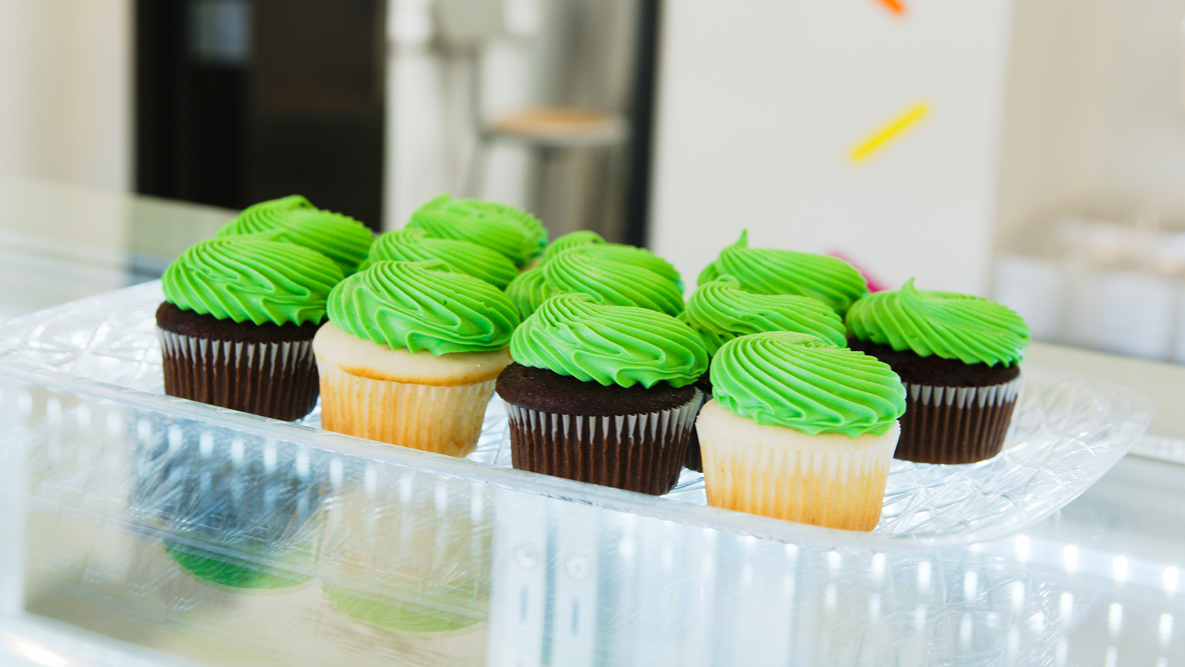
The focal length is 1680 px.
**Question:** How far off is the cupcake liner located at column 603, row 446 from the cupcake located at column 602, row 393?
**Answer:** 0.8 in.

**Question:** Can u tell how long the vanilla cake base located at column 795, row 471 is
**Answer:** 2.5 in.

**Question:** Set the gripper width for the cupcake located at column 602, row 393: how wide is it?
**Answer:** 2.7 in.

**Question:** What is the longest dimension of the swirled green frosting located at column 806, row 384?
**Answer:** 2.6 in.

**Question:** Determine whether the vanilla cupcake located at column 413, row 355 is wider than 1 in.
**Answer:** Yep.

**Question:** Quick question, how long is the cupcake liner located at column 603, row 446?
**Answer:** 2.5 in.

